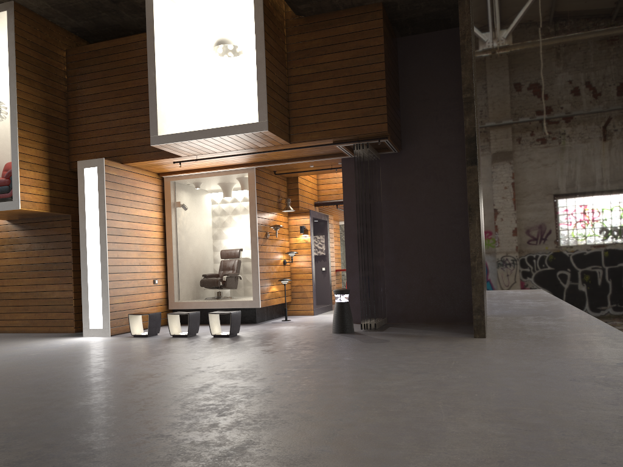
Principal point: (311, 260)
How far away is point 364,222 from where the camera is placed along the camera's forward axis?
8.70 meters

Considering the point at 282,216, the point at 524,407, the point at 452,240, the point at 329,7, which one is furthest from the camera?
the point at 282,216

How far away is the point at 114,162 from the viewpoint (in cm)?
954

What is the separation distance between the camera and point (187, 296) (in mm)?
11328

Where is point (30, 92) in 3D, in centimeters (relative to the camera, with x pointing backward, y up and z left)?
(-934, 292, 487)

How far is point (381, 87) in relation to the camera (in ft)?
27.1

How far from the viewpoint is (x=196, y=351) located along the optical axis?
7.10 m

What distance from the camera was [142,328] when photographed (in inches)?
367

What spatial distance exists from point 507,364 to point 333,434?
269 cm

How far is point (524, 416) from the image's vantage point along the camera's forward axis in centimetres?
352

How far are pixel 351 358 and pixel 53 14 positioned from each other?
27.1 feet

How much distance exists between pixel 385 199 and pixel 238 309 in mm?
3580

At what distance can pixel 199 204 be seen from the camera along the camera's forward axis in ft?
39.2

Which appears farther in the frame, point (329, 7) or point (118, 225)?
point (118, 225)

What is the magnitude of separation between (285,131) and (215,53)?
1881 mm

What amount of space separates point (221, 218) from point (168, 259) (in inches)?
76.8

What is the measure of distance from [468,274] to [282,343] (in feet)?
11.9

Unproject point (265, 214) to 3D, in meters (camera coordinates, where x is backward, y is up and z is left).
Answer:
(-10.72, 0.91, 0.91)

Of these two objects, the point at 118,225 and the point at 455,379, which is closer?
the point at 455,379

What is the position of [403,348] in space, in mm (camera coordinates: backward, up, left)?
(-6639, -1081, -1128)

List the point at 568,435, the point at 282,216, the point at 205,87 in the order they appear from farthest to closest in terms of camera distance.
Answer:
the point at 282,216 → the point at 205,87 → the point at 568,435

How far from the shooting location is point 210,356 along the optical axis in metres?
6.59

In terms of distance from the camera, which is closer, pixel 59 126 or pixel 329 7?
pixel 329 7
